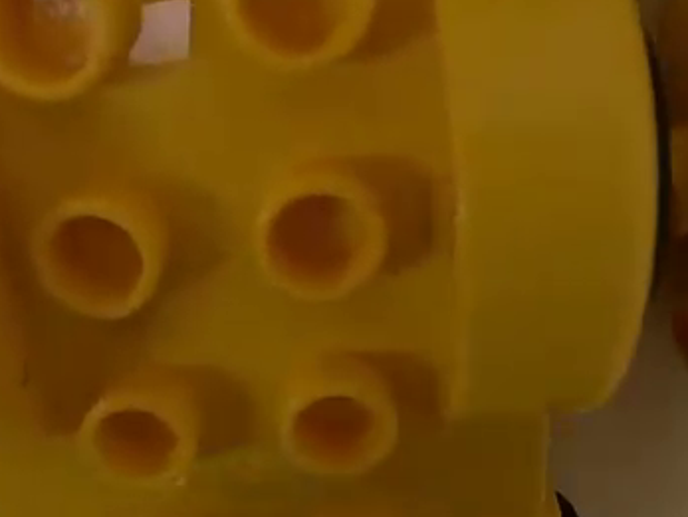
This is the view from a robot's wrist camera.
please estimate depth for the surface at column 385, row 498 7.1 centimeters
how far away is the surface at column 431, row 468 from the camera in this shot 7.0 centimeters
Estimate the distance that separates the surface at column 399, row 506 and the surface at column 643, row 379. 3.3 centimeters
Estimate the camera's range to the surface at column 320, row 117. 5.7 centimeters
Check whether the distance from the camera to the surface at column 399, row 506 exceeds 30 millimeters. yes
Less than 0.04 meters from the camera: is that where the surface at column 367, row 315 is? no
